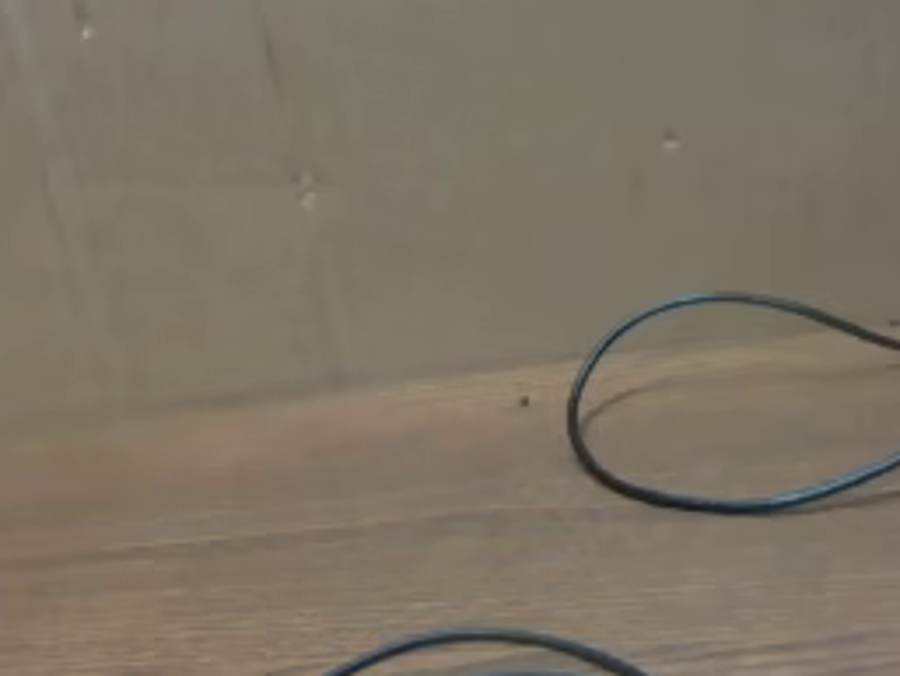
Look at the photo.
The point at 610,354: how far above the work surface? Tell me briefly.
Its height is 0 millimetres.
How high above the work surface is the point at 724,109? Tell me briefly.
Its height is 123 millimetres.
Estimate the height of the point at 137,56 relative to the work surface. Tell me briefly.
Its height is 201 millimetres.
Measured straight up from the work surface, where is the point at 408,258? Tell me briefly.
It's 70 millimetres up.
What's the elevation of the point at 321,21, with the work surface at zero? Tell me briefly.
Its height is 200 millimetres.
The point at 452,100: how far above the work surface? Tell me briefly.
Its height is 149 millimetres.
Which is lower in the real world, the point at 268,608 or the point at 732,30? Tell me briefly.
It's the point at 268,608.
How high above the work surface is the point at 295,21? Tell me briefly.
Its height is 202 millimetres.
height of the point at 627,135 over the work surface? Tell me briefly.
It's 117 millimetres up.
